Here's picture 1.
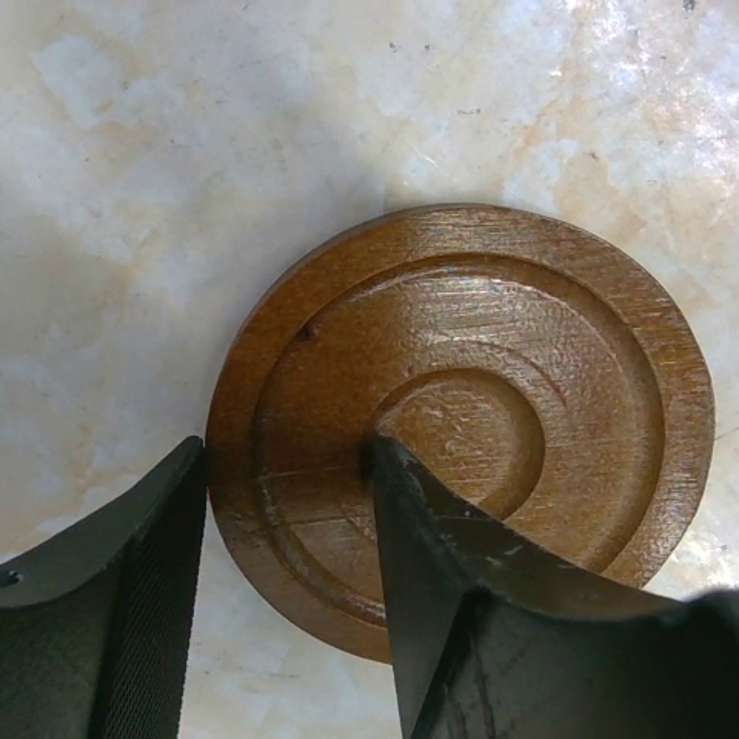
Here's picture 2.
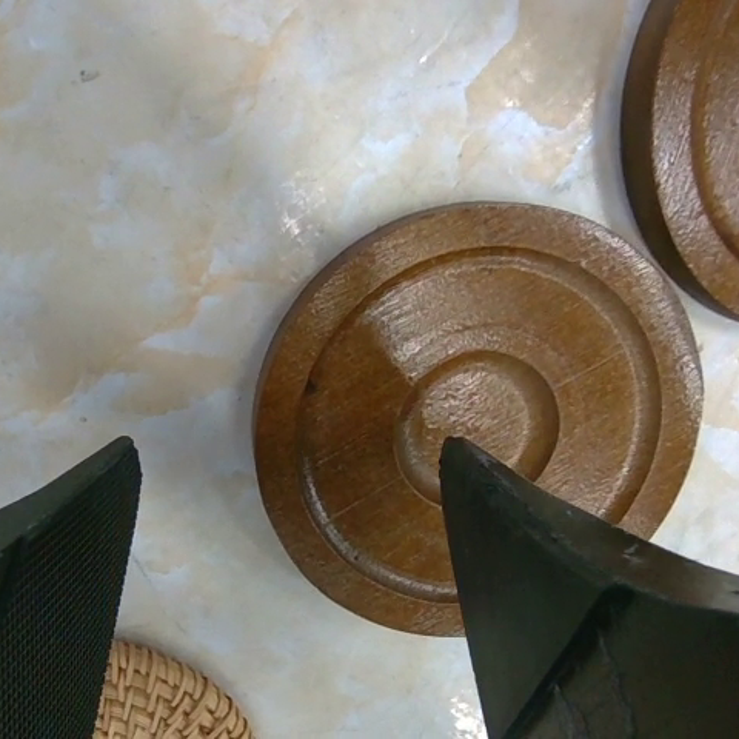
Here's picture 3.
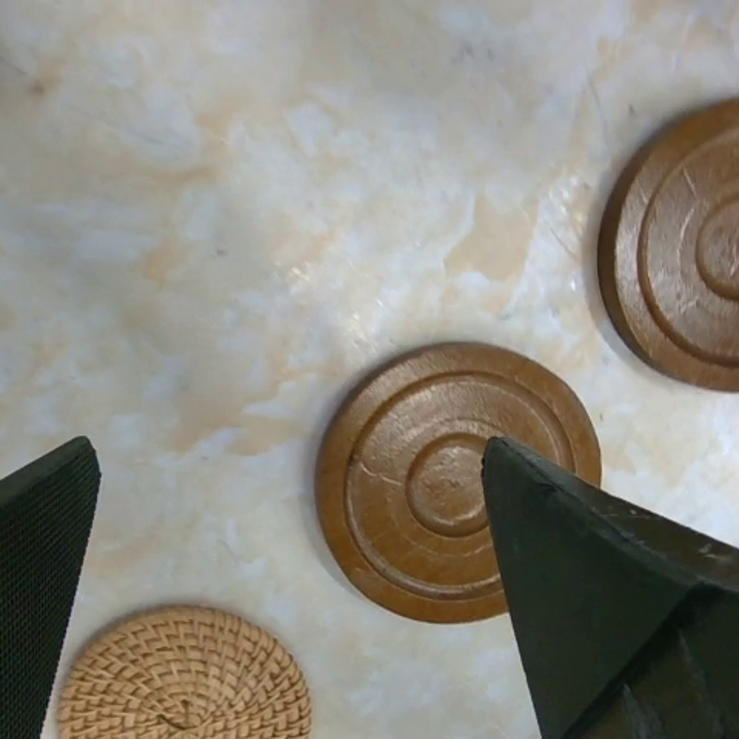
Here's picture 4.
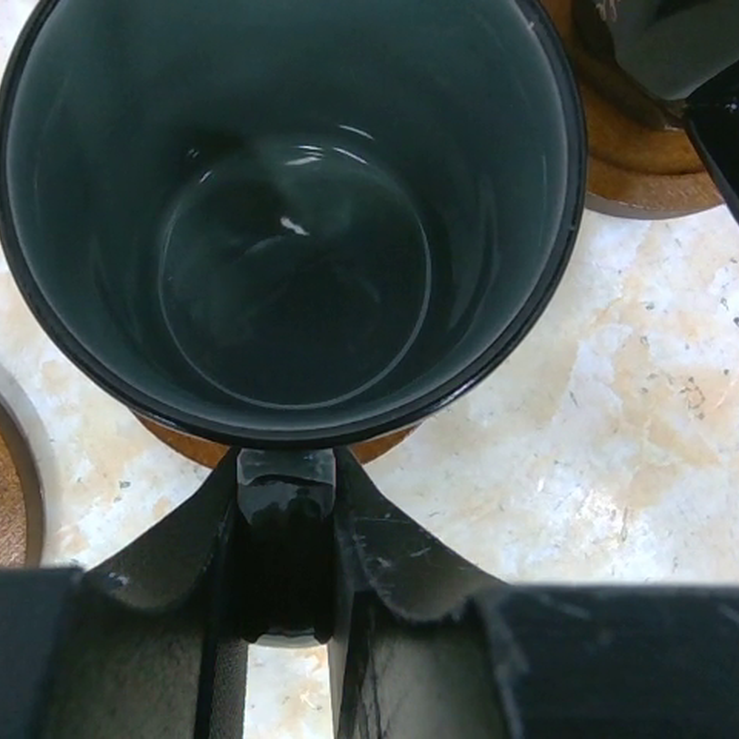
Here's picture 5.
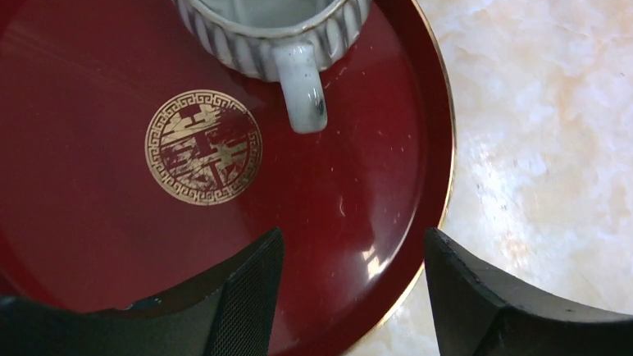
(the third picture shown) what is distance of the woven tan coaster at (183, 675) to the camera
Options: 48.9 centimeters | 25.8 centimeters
25.8 centimeters
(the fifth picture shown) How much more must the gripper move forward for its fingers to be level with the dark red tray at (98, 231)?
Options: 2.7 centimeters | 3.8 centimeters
3.8 centimeters
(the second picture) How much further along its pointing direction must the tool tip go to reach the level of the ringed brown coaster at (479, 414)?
1.3 centimeters.
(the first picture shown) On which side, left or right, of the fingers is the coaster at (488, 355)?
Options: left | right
right
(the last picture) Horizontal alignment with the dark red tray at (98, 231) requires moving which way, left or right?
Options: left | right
left
